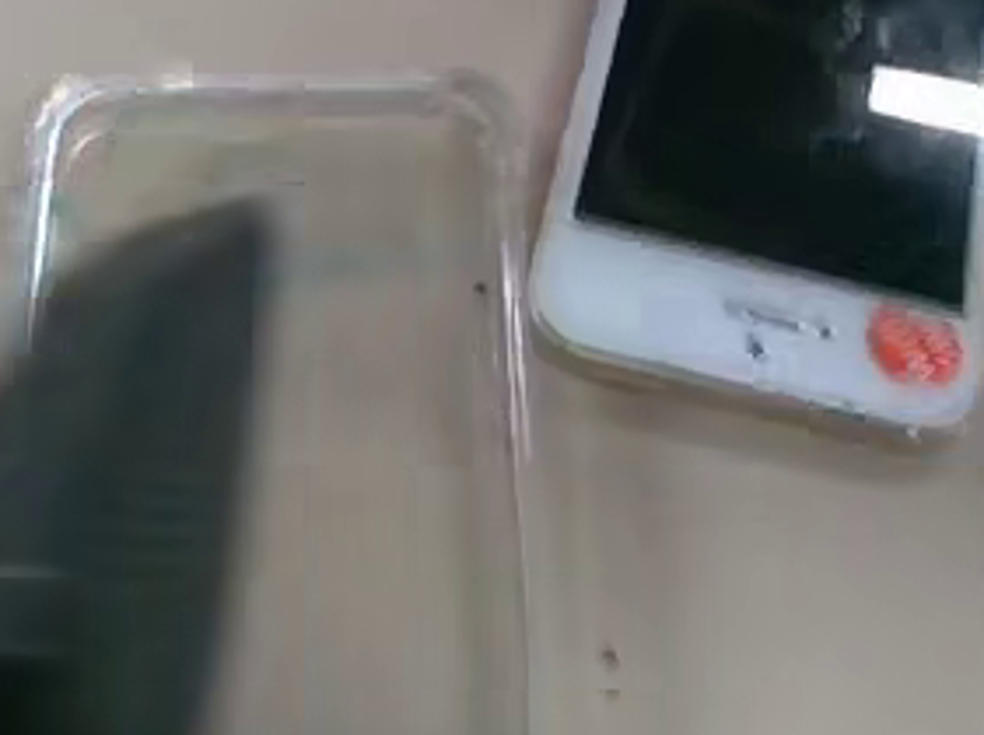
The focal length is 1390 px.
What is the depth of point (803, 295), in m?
0.165
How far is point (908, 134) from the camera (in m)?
0.177
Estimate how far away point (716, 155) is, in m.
0.174
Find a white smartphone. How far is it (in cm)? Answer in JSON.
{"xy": [775, 194], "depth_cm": 17.1}
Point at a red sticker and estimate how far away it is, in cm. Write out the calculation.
Position in the image: (922, 351)
Edges: (870, 336), (961, 362)
Size in pixels = sqrt((961 - 870)**2 + (362 - 336)**2) = 95 px
Physical size ~ 1.1 cm
Depth = focal length * physical size / size in pixels = 1390 * 1.1 / 95 = 16.1 cm
